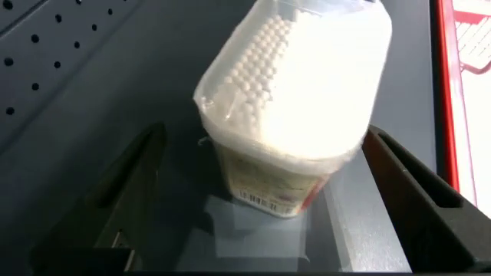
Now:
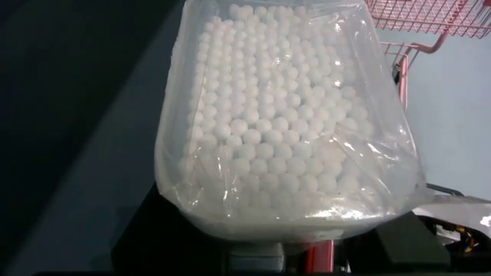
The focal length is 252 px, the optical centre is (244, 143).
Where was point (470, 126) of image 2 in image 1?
out of view
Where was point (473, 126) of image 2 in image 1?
out of view
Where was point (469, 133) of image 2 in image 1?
out of view
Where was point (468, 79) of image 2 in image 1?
out of view
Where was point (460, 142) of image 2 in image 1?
out of view
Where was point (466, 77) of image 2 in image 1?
out of view
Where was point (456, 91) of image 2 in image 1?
out of view
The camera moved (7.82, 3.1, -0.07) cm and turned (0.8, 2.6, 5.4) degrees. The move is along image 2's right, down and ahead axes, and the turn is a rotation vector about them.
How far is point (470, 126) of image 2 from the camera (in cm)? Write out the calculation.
Match in image 1: out of view, so can't triangulate
Estimated depth ≈ 119.8 cm
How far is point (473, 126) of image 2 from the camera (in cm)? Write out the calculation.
Match in image 1: out of view, so can't triangulate
Estimated depth ≈ 119.5 cm
